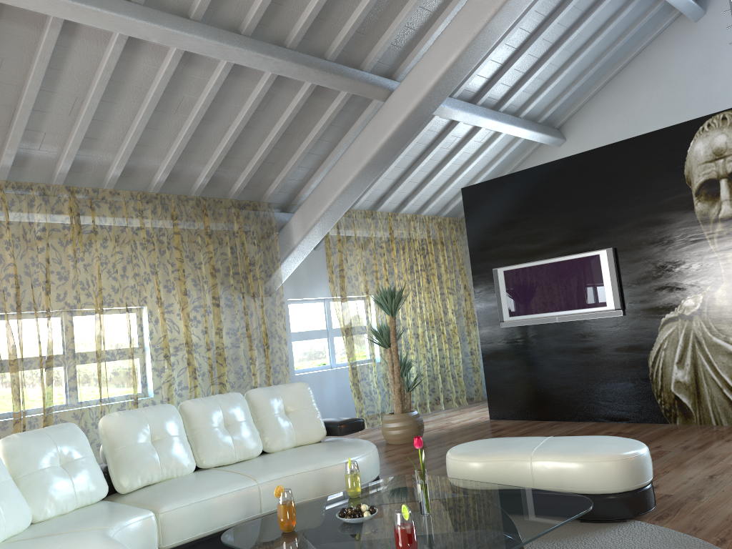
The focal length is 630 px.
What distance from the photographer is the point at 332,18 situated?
5114 millimetres

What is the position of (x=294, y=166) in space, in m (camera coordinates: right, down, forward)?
(-0.73, -1.10, 6.49)

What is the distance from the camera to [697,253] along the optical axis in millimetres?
5437

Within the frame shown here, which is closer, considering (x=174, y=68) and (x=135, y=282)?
(x=174, y=68)

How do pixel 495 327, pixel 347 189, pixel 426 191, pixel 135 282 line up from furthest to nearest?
pixel 135 282
pixel 426 191
pixel 495 327
pixel 347 189

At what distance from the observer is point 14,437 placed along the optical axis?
9.97ft

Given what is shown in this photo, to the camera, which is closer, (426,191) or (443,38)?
(443,38)

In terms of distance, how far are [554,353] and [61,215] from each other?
25.8ft

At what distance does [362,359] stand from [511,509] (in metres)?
10.9

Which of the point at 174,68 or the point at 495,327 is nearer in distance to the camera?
the point at 174,68

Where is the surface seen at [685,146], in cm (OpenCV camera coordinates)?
(277, -111, 549)

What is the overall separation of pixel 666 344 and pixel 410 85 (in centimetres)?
323

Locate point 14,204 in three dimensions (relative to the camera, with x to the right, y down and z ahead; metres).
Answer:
(-5.51, -1.09, 9.94)

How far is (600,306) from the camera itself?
6.01 m

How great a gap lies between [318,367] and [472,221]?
275 centimetres

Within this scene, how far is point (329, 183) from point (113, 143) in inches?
81.8

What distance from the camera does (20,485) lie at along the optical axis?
2.91m

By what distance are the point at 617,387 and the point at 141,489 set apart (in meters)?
4.39

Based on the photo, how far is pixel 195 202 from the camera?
1060cm

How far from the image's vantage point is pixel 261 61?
15.9 feet

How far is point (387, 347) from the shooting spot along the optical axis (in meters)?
6.32

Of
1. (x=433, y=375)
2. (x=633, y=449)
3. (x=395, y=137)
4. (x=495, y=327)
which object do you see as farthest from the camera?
(x=433, y=375)

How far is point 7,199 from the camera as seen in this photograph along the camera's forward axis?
9937 millimetres
